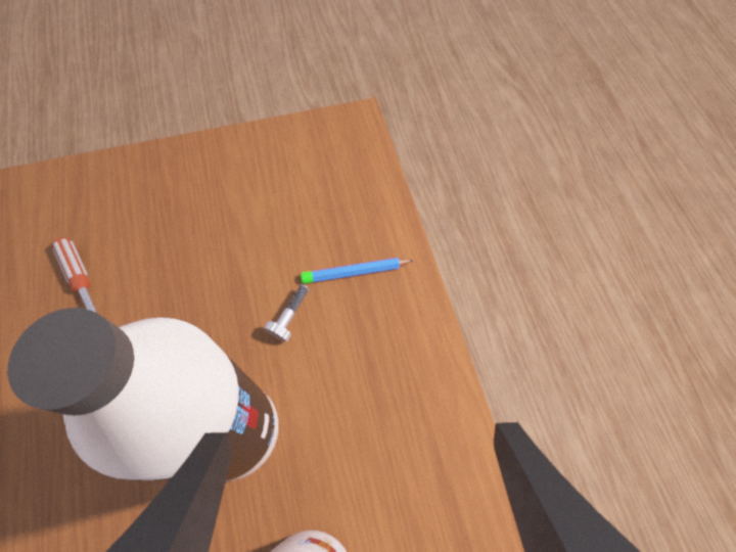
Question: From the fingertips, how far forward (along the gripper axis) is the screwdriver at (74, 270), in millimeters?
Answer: 227 mm

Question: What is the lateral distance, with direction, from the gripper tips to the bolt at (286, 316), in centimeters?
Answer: Left by 5.1 cm

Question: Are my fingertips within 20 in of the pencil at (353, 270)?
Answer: Yes

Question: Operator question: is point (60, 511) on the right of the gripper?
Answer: No

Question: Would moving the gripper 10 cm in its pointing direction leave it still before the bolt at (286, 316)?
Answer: Yes

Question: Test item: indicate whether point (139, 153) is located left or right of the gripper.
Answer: Left

